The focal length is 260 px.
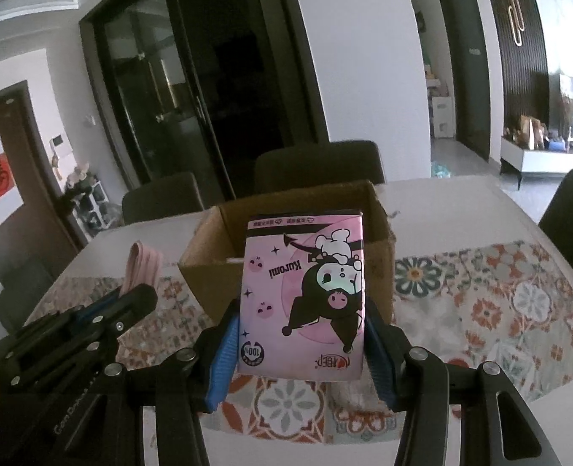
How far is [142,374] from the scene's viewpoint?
6.8 centimetres

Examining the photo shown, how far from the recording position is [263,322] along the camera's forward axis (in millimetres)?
99

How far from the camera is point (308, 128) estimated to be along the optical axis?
152.2cm

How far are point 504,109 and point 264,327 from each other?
276.6 cm

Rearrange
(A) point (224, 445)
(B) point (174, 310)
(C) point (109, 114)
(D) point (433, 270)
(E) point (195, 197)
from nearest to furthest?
(A) point (224, 445) < (D) point (433, 270) < (B) point (174, 310) < (E) point (195, 197) < (C) point (109, 114)

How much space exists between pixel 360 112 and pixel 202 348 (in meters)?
1.441

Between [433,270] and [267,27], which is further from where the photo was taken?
[267,27]

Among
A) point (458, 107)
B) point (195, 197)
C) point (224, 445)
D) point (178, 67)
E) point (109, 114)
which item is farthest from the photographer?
point (458, 107)

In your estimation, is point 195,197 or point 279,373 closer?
point 279,373

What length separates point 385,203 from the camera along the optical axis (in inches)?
22.27

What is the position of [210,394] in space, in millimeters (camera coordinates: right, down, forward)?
(-23, 47, 64)

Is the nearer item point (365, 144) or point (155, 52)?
point (365, 144)

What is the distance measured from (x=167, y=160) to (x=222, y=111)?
0.577 m

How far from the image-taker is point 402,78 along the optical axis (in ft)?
3.644

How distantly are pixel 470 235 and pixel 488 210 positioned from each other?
0.385 ft

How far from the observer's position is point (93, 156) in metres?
1.657

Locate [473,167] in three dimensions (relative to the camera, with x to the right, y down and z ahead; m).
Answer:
(1.935, -0.698, 2.139)

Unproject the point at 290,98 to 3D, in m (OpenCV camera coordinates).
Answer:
(0.017, -0.820, 1.444)

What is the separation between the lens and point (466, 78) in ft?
7.217

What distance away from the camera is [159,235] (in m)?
0.719

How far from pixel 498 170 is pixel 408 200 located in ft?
7.867

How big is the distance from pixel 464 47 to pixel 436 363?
141.65 inches

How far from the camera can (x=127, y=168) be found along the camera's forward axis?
5.646ft
